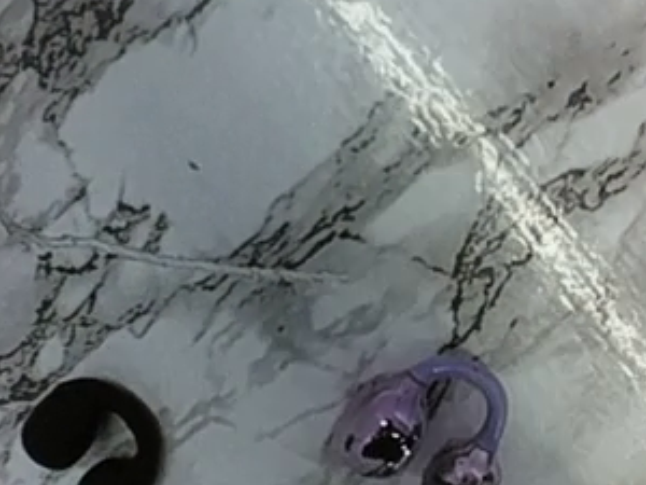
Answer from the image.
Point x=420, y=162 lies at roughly 4.8 in from the camera.
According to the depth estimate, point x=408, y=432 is 4.5 in from the camera.
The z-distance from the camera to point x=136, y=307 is 5.2 in.
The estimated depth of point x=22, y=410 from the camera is 5.5 in.
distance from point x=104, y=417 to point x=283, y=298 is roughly 1.6 in
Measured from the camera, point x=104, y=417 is 5.1 in away.
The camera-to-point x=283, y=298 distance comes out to 5.1 in.
